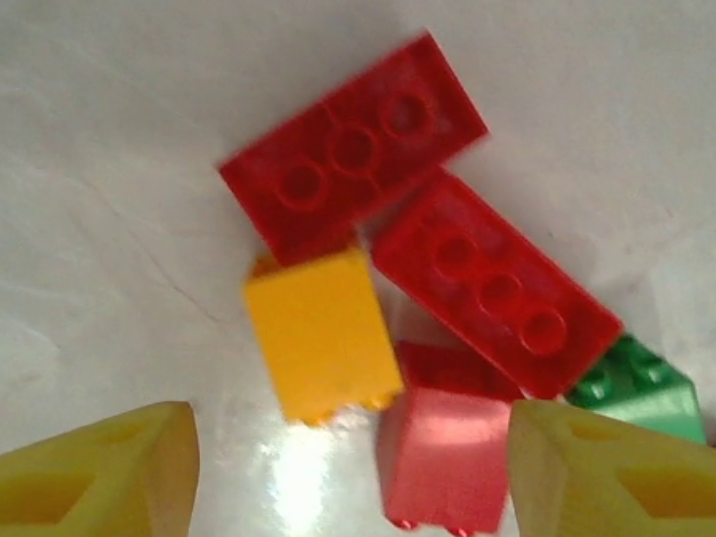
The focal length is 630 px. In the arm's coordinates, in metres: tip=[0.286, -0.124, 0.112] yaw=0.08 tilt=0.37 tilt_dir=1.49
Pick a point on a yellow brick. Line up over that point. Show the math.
Yellow brick: at (320, 330)
Going straight down, the gripper lands at: (332, 316)
Gap right in the picture ≈ -0.003 m
Gap up in the picture ≈ -0.004 m
Picture right, in the arm's axes = (cos(yaw), sin(yaw)) = (cos(0.08), sin(0.08)) = (0.997, 0.080)
Picture up, in the arm's axes = (-sin(yaw), cos(yaw)) = (-0.080, 0.997)
Move = gap right * picture right + gap up * picture up = -0.003 * (0.997, 0.080) + (-0.004) * (-0.080, 0.997) = (-0.003, -0.004) m
New position = tip + move = (0.286, -0.124) + (-0.003, -0.004) = (0.283, -0.128) m
Length of the move = sqrt((-0.003)^2 + (-0.004)^2) = 0.005 m
Lined up before moving (within 0.02 m)? 0.005 < 0.02, so yes
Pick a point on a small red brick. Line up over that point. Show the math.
Small red brick: at (446, 459)
Going straight down, the gripper lands at: (332, 316)
Gap right in the picture ≈ 0.030 m
Gap up in the picture ≈ -0.041 m
Picture right, in the arm's axes = (cos(yaw), sin(yaw)) = (cos(0.08), sin(0.08)) = (0.997, 0.080)
Picture up, in the arm's axes = (-sin(yaw), cos(yaw)) = (-0.080, 0.997)
Move = gap right * picture right + gap up * picture up = 0.030 * (0.997, 0.080) + (-0.041) * (-0.080, 0.997) = (0.033, -0.038) m
New position = tip + move = (0.286, -0.124) + (0.033, -0.038) = (0.319, -0.162) m
Length of the move = sqrt(0.033^2 + (-0.038)^2) = 0.050 m
Lined up before moving (within 0.02 m)? 0.050 >= 0.02, so no
